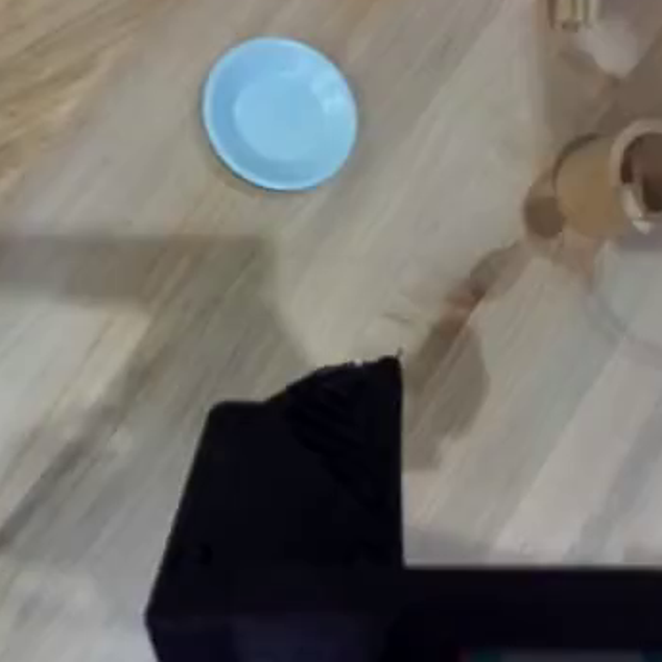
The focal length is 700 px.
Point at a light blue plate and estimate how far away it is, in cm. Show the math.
Location: (281, 114)
Endpoints: (202, 114), (357, 114)
Span in pixels = 357 - 202 = 155 px
True span ≈ 8.1 cm
Distance from the camera = focal length × true span / span in pixels = 700 × 8.1 / 155 = 36.6 cm
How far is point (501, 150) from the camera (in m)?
0.415
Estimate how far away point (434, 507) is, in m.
0.402
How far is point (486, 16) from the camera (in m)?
0.412
